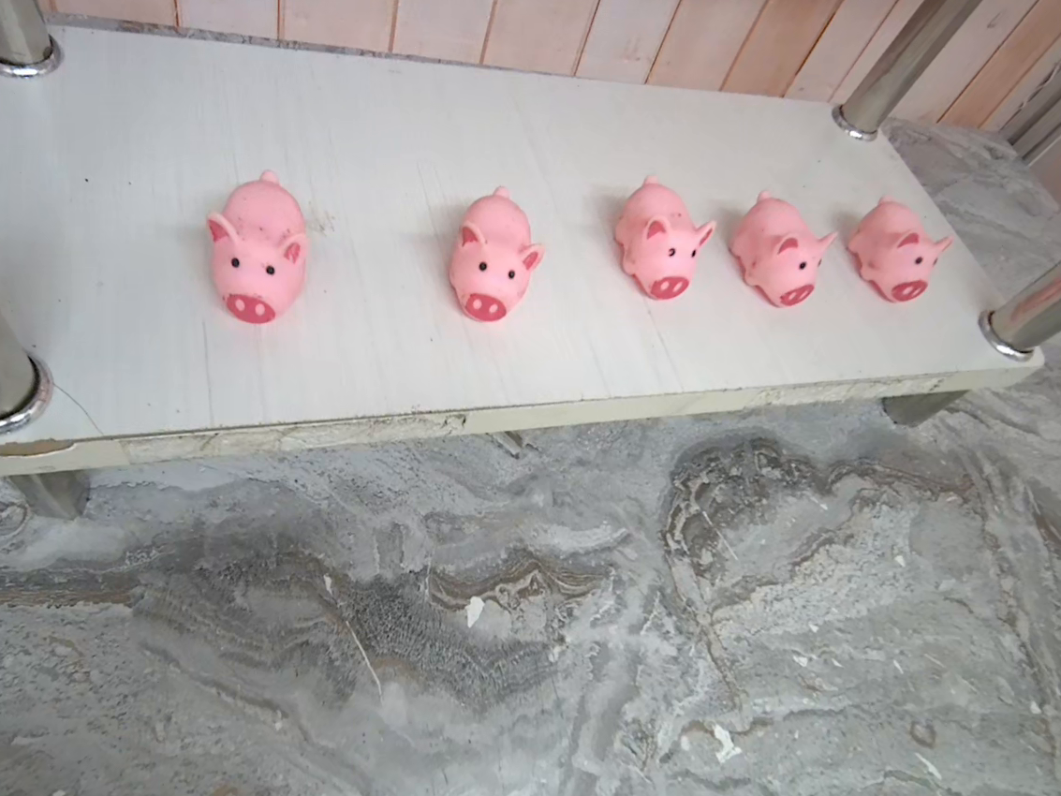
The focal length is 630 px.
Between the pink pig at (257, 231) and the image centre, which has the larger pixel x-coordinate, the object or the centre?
the centre

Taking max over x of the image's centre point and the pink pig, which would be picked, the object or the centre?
the centre

